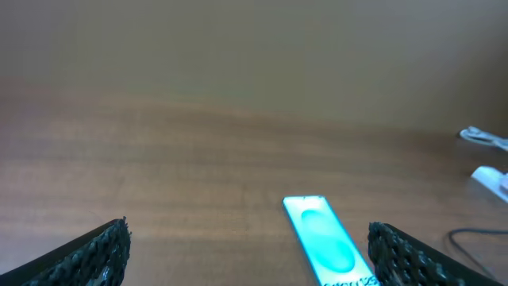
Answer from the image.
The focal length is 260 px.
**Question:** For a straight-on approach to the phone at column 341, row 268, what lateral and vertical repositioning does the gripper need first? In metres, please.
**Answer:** right by 0.097, down by 0.176

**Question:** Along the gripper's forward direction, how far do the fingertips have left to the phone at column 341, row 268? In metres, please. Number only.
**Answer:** 0.122

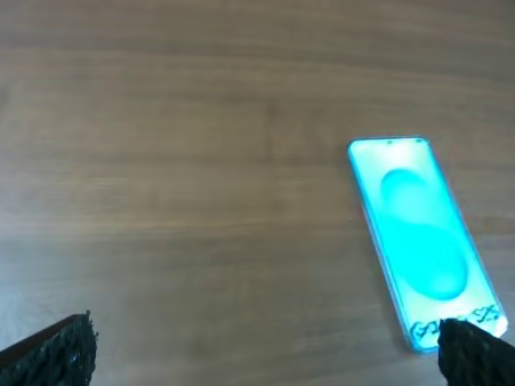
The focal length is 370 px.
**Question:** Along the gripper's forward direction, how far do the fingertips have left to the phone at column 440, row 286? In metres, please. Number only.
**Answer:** 0.114

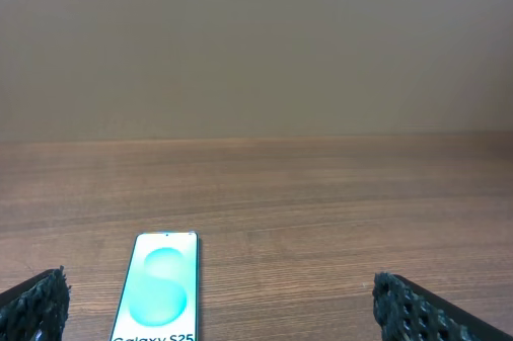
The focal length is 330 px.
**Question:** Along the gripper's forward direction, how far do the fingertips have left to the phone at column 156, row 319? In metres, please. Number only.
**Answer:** 0.124

